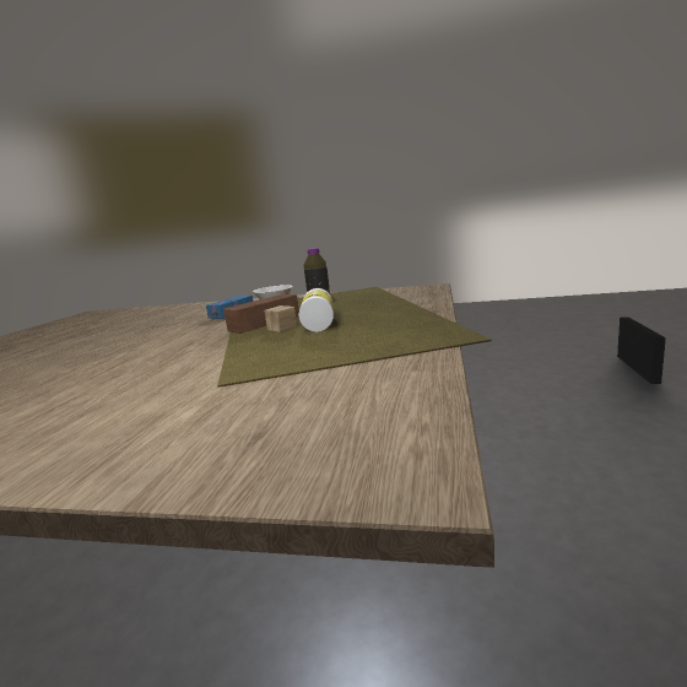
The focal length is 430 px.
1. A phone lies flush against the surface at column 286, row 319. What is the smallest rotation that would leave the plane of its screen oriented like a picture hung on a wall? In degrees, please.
0 deg
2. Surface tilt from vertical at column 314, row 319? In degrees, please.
0 deg
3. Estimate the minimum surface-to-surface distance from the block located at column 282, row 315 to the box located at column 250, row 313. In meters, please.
0.034m
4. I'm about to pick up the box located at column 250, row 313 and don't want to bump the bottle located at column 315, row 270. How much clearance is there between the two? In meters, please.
0.184m
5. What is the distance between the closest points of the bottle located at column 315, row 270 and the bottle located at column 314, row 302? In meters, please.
0.199m
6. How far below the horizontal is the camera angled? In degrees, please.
16 deg
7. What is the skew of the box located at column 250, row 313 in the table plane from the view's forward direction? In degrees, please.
45 deg
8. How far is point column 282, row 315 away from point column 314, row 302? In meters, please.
0.072m
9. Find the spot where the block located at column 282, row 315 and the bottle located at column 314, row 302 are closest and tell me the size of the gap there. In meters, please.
0.011m
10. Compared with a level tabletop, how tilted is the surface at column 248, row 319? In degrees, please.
90 deg
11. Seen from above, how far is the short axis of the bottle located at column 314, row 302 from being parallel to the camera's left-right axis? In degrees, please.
0 deg
